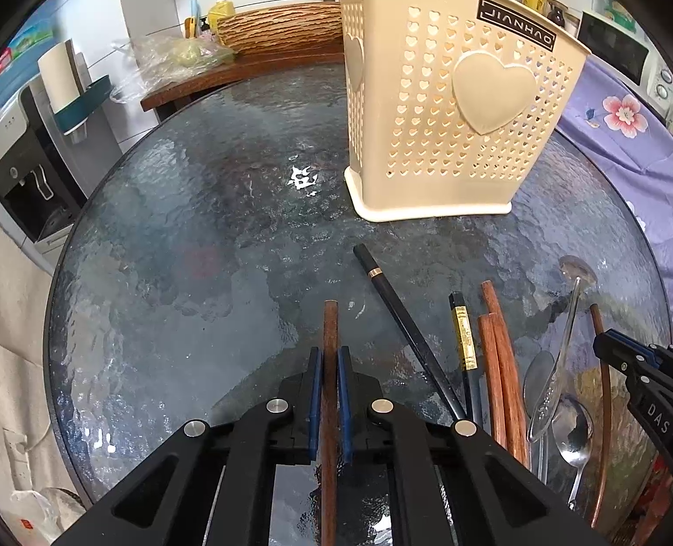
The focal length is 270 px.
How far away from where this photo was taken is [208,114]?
297mm

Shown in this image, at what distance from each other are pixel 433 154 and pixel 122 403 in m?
0.237

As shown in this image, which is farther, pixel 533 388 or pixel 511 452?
pixel 533 388

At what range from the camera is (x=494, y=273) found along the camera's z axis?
0.516 ft

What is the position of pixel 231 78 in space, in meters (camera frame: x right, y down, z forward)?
(-0.244, -0.465, 0.477)

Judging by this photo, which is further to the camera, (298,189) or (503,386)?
(298,189)

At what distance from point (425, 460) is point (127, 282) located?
0.208m

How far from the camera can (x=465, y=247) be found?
0.552ft

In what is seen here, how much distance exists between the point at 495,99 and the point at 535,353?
14.8cm

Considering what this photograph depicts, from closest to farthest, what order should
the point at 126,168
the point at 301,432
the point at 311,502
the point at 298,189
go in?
the point at 301,432, the point at 311,502, the point at 298,189, the point at 126,168

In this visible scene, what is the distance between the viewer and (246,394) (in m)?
0.120

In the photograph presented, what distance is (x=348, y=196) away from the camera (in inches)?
7.57

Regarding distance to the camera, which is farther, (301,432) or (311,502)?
(311,502)

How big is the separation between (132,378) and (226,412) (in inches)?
2.72

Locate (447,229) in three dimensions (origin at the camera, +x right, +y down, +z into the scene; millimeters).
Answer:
(78, -31, 176)

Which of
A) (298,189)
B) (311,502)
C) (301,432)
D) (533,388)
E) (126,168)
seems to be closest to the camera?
(301,432)

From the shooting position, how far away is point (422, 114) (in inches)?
4.38

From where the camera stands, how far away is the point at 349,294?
5.91 inches

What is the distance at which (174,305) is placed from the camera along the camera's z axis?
0.478 feet

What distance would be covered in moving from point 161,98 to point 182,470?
0.752 meters

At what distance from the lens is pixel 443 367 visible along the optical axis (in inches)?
5.01

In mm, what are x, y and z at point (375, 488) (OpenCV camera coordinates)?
(19, 101, 95)

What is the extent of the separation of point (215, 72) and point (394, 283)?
0.655 meters
